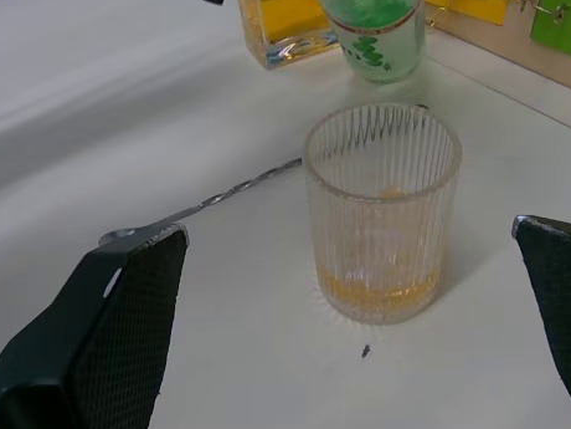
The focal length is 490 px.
**Question:** What's the length of the vector from the juice bottle at pixel (374, 0) to the spot at (493, 87)?
**Answer:** Roughly 13.6 cm.

**Question:** distance camera the juice bottle at pixel (374, 0)
**Answer:** Roughly 31.5 cm.

**Question:** distance the spot at (420, 322) and the spot at (466, 310)
**Answer:** Roughly 2.6 cm.

**Question:** What's the camera's distance to the spot at (385, 264)?
**Answer:** Roughly 22.4 cm.

**Question:** Taking depth into account, what's the distance between the spot at (390, 147) and the spot at (144, 168)?
**Answer:** Roughly 20.0 cm.

**Question:** Is the spot at (395, 172) nearer the camera than the spot at (144, 168), or is it the reverse?
**Answer:** The spot at (395, 172).

**Question:** What's the z-distance of the spot at (493, 87) from the camera?
**Answer:** Roughly 38.5 cm.

